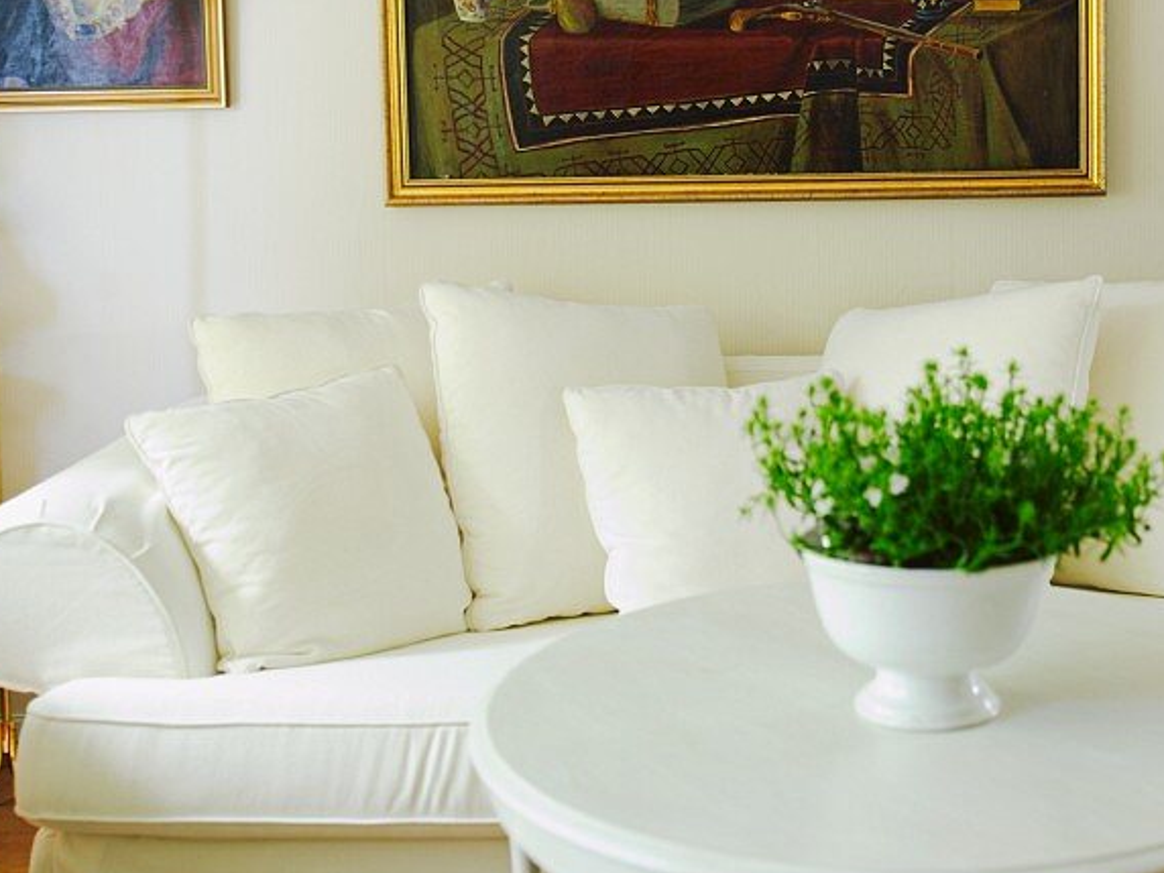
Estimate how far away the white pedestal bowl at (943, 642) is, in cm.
146.4
